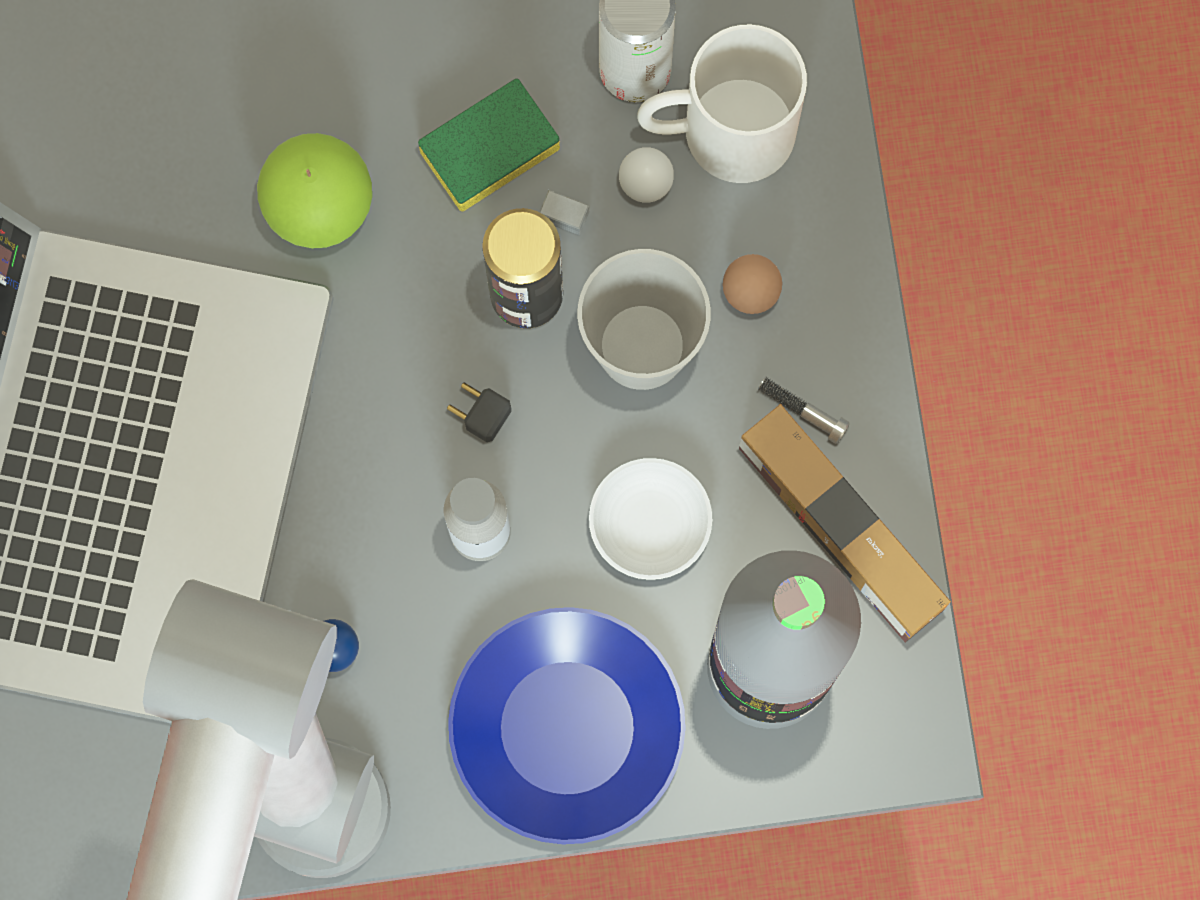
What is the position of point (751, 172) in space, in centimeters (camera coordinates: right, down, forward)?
(10.9, -20.0, 202.5)

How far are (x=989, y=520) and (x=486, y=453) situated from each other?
822 millimetres

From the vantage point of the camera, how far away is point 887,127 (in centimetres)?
276.9

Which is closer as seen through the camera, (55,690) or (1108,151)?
(55,690)

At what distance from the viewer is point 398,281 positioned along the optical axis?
203.4 centimetres

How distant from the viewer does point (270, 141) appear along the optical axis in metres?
2.06

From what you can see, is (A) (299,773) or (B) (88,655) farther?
(B) (88,655)

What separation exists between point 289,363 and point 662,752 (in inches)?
15.18

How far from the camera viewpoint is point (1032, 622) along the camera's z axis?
2.67 metres

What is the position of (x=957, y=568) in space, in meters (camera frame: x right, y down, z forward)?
(0.342, 0.113, 2.680)

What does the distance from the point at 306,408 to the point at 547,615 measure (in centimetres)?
23.0

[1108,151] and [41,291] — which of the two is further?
[1108,151]

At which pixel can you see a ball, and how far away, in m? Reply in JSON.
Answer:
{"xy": [646, 174], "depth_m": 2.009}

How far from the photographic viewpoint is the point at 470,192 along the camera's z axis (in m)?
2.02

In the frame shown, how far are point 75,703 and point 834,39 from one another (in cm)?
73.1

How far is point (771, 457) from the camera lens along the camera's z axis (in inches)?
77.12

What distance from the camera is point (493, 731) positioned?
1.96 m

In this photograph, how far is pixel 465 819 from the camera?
6.417 feet
